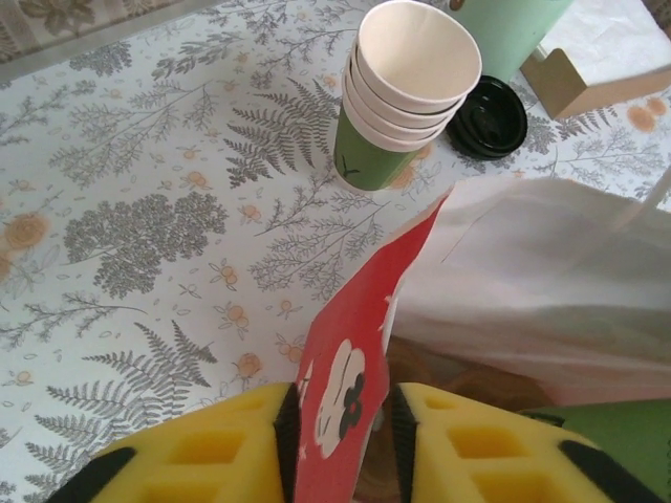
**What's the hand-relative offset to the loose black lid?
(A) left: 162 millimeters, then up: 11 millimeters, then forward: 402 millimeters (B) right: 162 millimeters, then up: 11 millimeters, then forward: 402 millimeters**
(B) right: 162 millimeters, then up: 11 millimeters, then forward: 402 millimeters

